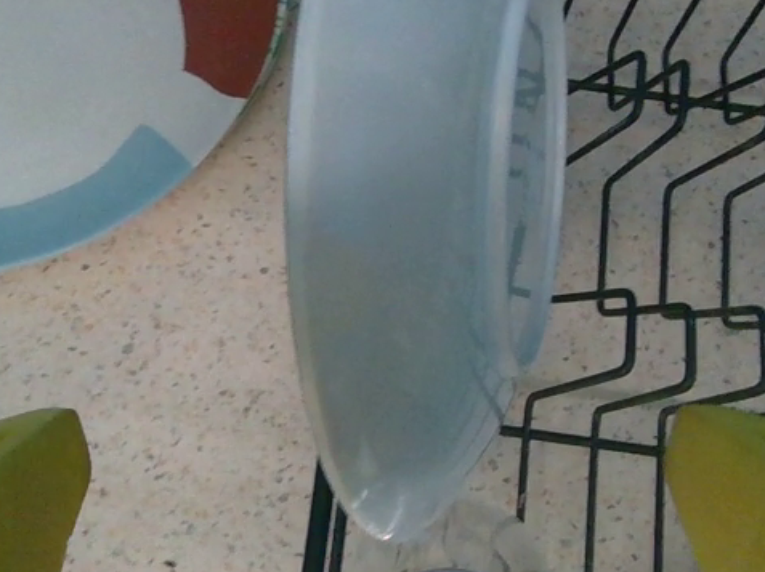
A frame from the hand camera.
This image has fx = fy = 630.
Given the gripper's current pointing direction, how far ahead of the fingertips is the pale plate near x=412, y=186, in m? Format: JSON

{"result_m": 0.031}

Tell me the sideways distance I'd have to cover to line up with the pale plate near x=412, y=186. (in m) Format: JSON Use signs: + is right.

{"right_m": 0.006}

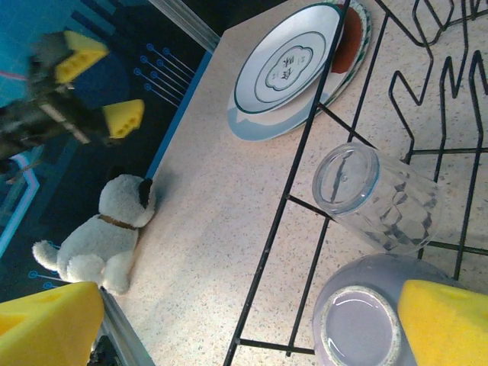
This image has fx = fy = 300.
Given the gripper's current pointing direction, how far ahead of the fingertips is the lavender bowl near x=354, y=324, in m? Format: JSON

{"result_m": 0.057}

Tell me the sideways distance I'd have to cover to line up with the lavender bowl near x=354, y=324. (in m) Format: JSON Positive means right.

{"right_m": 0.065}

